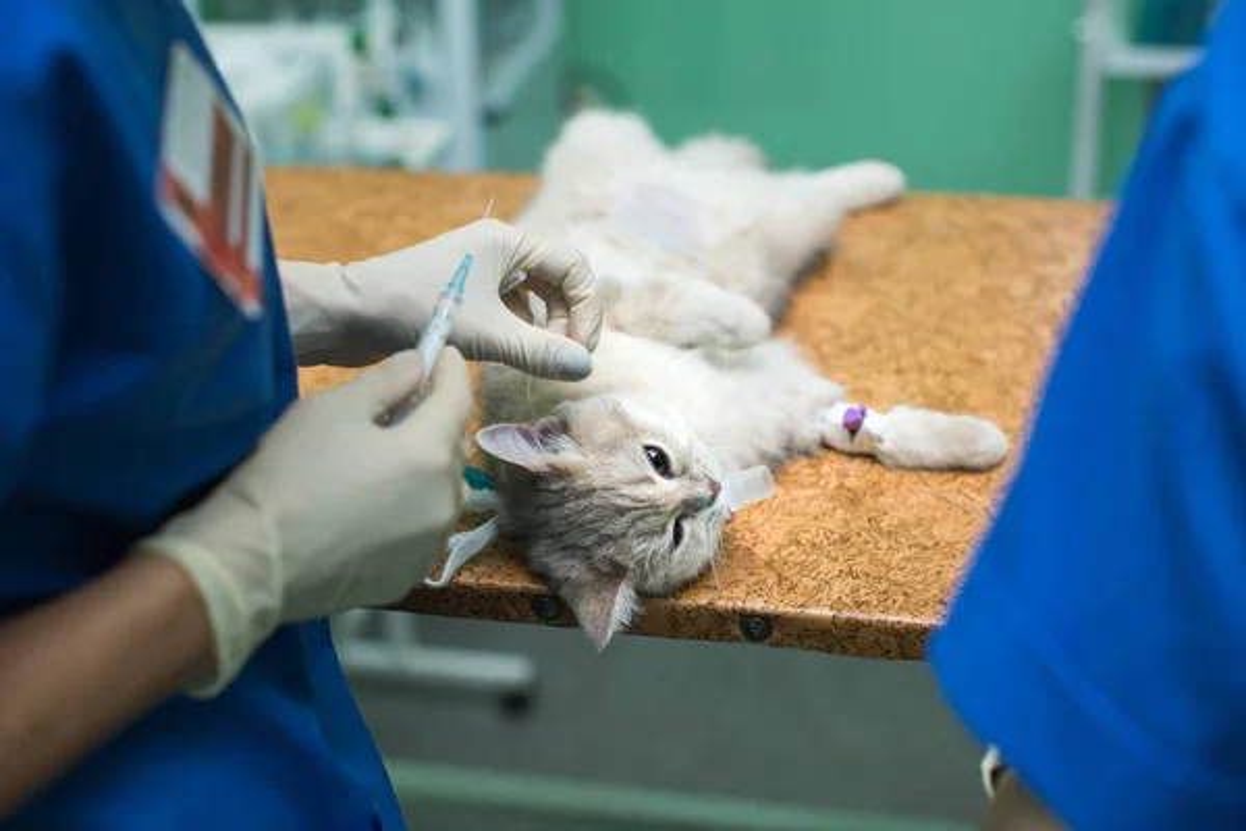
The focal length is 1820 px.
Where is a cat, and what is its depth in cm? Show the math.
Location: (680, 364)
Endpoints: (576, 618), (763, 156)
Size in pixels = √((763 − 576)² + (618 − 156)²) = 498 px
True size ≈ 33.5 cm
Distance = focal length × true size / size in pixels = 1820 × 33.5 / 498 = 122.4 cm
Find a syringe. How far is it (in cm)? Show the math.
Location: (437, 335)
Endpoints: (397, 422), (491, 202)
Size in pixels = √((491 − 397)² + (422 − 202)²) = 239 px
True size ≈ 13.0 cm
Distance = focal length × true size / size in pixels = 1820 × 13.0 / 239 = 99.0 cm
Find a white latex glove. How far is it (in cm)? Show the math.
Location: (327, 507)
Endpoints: (190, 690), (468, 387)
Size in pixels = √((468 − 190)² + (690 − 387)²) = 411 px
True size ≈ 19.9 cm
Distance = focal length × true size / size in pixels = 1820 × 19.9 / 411 = 88.1 cm
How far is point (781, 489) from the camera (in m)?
1.154
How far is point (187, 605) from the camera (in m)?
0.823
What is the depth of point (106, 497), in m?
0.831
